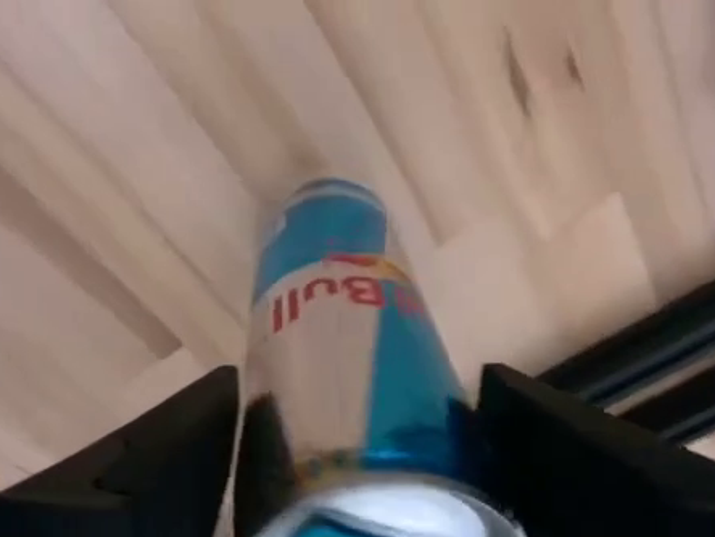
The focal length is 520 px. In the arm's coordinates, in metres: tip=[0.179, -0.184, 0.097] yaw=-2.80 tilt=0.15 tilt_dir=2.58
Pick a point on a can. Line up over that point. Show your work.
Can: at (379, 508)
Spot straight below the gripper: (367, 381)
Gap right in the image ≈ -0.005 m, after correcting for the viewing angle (in raw pixels, the point is right of the landing spot)
Gap up in the image ≈ 0.005 m, after correcting for the viewing angle (in raw pixels, the point is below the landing spot)
Image right, in the arm's axes = (cos(yaw), sin(yaw)) = (cos(-2.80), sin(-2.80)) = (-0.942, -0.335)
Image up, in the arm's axes = (-sin(yaw), cos(yaw)) = (0.335, -0.942)
Move = gap right × image right + gap up × image up = -0.005 × (-0.942, -0.335) + 0.005 × (0.335, -0.942) = (0.006, -0.003) m
New position = tip + move = (0.179, -0.184) + (0.006, -0.003) = (0.185, -0.187) m
Length of the move = √(0.006² + (-0.003)²) = 0.007 m
Already lined up (within 0.02 m)? 0.007 < 0.02, so yes
